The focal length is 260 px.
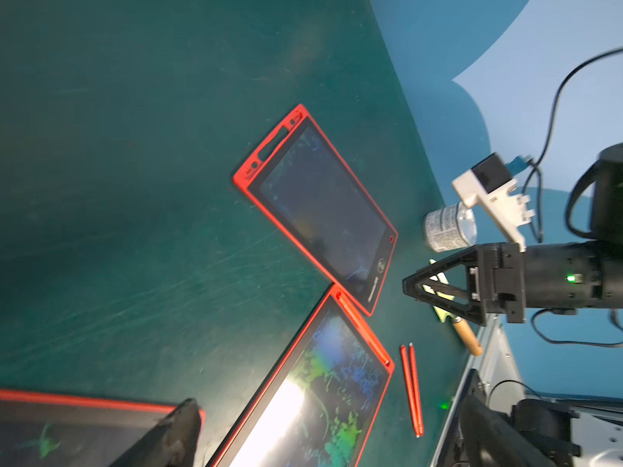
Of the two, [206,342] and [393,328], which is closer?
[206,342]

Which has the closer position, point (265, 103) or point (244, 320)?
point (244, 320)

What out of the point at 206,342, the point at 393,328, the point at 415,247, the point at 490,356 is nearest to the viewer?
the point at 206,342

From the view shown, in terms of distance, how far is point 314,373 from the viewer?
25.4 cm

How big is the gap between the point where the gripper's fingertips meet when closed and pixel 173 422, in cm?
5.1

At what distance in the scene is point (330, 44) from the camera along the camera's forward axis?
0.389m

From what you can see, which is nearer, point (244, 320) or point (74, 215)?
point (74, 215)

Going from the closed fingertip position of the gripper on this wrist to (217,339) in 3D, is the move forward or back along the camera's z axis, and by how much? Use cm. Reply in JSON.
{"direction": "forward", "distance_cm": 11.9}

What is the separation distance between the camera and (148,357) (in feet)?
0.596

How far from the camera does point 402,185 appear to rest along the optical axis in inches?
17.16

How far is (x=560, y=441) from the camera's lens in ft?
0.989

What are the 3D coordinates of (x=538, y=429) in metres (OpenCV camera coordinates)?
(0.320, 0.257, 0.326)

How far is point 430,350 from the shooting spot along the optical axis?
38.8 centimetres

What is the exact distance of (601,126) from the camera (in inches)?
15.49

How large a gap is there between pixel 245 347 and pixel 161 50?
24.3 centimetres

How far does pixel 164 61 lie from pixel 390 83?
1.249 ft

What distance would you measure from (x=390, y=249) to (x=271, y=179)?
201mm

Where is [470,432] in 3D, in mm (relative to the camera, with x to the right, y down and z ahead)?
(52, 60, 77)

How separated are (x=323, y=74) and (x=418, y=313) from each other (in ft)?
1.146

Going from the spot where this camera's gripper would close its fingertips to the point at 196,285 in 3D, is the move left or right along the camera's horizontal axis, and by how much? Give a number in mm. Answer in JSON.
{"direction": "left", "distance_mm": 96}

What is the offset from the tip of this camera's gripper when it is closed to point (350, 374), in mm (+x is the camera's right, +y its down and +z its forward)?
(37, 92, 190)

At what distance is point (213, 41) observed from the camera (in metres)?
0.270

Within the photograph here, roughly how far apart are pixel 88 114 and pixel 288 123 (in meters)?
0.171

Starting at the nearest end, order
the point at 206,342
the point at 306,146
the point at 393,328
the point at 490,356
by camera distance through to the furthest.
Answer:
1. the point at 206,342
2. the point at 306,146
3. the point at 393,328
4. the point at 490,356

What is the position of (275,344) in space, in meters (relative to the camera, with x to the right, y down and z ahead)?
(-0.032, 0.097, 0.238)

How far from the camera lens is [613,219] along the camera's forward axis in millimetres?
177

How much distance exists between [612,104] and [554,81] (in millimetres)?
87
